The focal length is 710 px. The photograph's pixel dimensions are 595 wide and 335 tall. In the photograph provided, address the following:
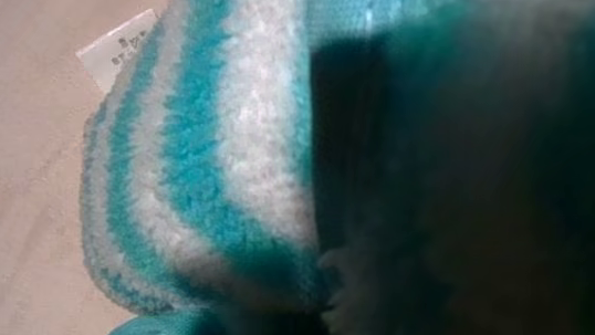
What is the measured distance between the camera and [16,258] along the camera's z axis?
22.8 cm

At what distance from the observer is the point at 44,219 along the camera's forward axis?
228mm

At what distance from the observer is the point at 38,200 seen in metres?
0.229

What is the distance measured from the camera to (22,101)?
23.6cm

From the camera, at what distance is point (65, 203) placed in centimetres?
22.7

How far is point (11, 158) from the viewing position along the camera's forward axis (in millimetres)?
233
